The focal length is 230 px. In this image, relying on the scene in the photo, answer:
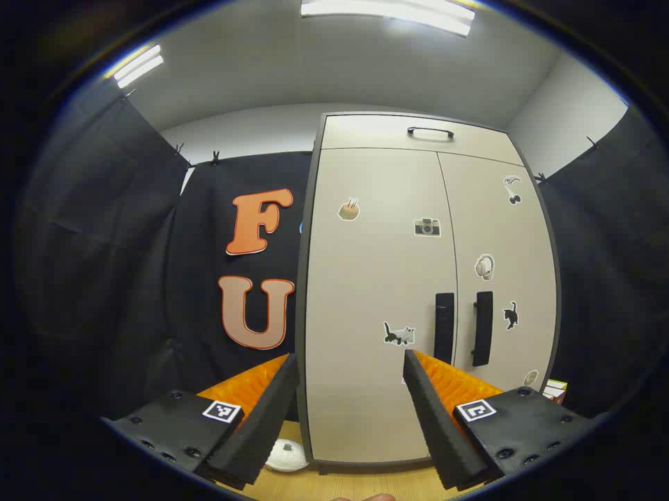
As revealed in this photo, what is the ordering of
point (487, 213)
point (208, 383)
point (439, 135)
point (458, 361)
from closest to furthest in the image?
point (458, 361), point (487, 213), point (439, 135), point (208, 383)

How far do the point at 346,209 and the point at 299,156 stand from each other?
0.831 m

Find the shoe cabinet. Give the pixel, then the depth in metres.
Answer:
[391, 292], 0.357 metres

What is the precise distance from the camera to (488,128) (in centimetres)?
44.0

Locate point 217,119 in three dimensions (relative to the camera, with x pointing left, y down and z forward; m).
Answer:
(1.334, -1.647, 1.810)

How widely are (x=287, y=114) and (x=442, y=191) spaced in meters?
2.066

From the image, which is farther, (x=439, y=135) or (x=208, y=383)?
(x=208, y=383)

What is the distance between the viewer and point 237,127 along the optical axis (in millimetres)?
1749

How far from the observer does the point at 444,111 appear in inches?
67.18

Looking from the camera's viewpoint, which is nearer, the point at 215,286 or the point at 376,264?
the point at 376,264

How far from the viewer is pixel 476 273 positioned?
342mm

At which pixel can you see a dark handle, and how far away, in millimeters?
[431, 131], 448 millimeters

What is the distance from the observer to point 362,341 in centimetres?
34.2

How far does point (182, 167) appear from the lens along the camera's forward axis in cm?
98.5

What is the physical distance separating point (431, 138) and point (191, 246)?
3.577ft

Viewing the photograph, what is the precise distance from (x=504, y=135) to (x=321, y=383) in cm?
84.2

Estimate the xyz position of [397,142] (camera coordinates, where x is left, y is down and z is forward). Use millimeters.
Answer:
(-141, -284, 446)

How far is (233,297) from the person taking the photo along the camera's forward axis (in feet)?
2.810

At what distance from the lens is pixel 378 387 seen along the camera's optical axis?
31.5 centimetres
